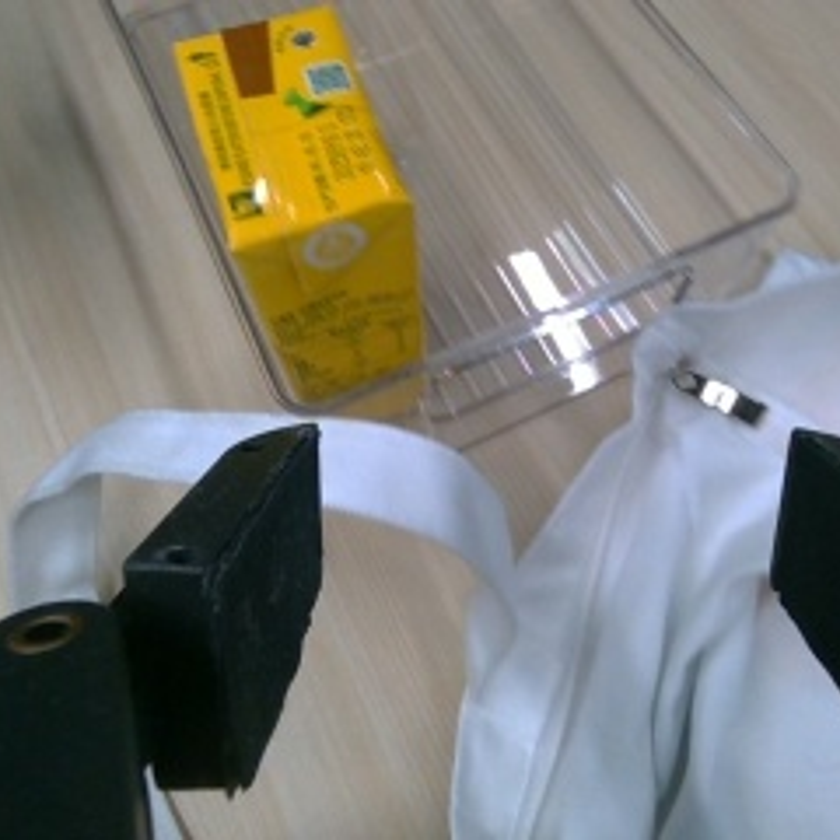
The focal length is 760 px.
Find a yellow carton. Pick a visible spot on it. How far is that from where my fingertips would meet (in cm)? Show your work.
Where the fingertips would meet: pixel (535, 464), depth ≈ 11.2 cm
Yellow carton: pixel (313, 201), depth ≈ 16.0 cm
Ahead = object depth - fingertip depth = 16.0 - 11.2 = 4.8 cm
Right of the fingertips ≈ -4.3 cm
Down from the fingertips ≈ -5.3 cm
Total distance = sqrt(ahead^2 + right^2 + down^2) = sqrt(4.8^2 + (-4.3)^2 + (-5.3)^2) = 8.3 cm
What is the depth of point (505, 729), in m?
0.214
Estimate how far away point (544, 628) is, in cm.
22.7
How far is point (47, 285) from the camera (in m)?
0.286
